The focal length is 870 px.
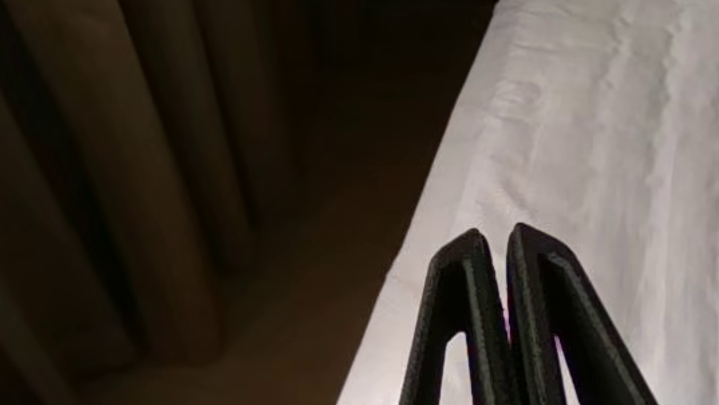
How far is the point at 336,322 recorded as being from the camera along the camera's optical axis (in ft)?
4.841

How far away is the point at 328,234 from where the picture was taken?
1635 mm

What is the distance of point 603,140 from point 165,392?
86.8 centimetres

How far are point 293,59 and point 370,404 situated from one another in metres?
1.219

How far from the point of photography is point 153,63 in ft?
3.469

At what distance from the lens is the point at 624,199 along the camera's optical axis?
31.78 inches

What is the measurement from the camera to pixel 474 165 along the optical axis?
2.824ft

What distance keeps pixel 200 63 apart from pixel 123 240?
24.3 centimetres

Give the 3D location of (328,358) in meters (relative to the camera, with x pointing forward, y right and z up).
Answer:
(1.425, -0.052, -0.262)

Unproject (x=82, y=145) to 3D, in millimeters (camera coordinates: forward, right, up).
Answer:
(956, -296, 58)

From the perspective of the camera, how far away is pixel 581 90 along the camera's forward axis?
3.046ft

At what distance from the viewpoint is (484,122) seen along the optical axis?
0.913 m

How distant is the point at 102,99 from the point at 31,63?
7.3 centimetres

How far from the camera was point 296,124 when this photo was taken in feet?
6.002

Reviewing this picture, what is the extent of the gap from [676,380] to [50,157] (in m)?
0.711

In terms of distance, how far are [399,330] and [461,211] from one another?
15.3cm

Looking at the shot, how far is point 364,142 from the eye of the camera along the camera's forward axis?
1.820 metres

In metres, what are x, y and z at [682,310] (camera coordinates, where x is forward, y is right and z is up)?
(0.705, 0.273, -0.091)
